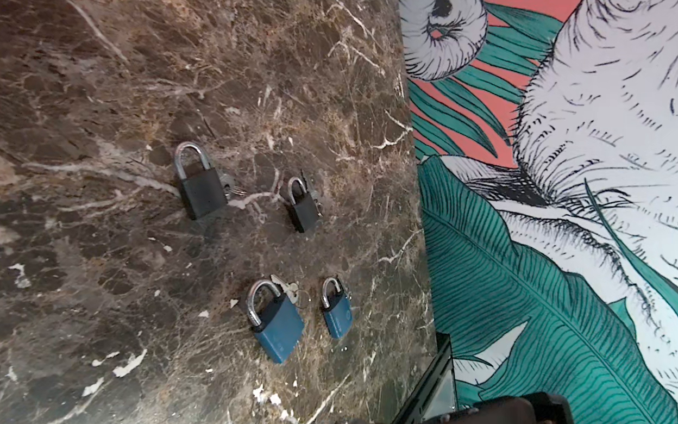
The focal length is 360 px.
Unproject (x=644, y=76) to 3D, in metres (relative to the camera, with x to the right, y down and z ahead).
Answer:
(0.472, -0.194, 0.554)

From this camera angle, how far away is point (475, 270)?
28.51 inches

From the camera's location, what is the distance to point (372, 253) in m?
0.51

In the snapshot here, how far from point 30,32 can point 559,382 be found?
0.84m

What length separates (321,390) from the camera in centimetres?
38.8

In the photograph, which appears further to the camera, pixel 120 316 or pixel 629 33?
pixel 629 33

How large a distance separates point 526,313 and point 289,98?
0.58m

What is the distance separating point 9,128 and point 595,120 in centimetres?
71.7

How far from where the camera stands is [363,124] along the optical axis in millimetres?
518

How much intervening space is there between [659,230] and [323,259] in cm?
54.9

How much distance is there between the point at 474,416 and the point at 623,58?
641 mm

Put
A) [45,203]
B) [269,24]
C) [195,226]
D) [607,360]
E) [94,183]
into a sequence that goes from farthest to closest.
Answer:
1. [607,360]
2. [269,24]
3. [195,226]
4. [94,183]
5. [45,203]

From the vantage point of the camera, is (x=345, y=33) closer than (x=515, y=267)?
Yes

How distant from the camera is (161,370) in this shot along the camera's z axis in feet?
0.81

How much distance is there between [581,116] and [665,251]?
24.2 cm

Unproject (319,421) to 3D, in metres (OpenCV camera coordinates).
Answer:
(-0.021, 0.209, 0.381)

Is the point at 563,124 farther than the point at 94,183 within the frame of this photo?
Yes

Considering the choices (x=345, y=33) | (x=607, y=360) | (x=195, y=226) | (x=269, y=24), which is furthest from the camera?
(x=607, y=360)

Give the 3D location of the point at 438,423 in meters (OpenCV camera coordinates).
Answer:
(0.046, 0.091, 0.162)

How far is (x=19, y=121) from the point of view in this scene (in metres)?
0.20

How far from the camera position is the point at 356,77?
0.51 metres

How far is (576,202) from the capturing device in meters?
0.62

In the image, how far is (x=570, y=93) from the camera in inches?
23.91
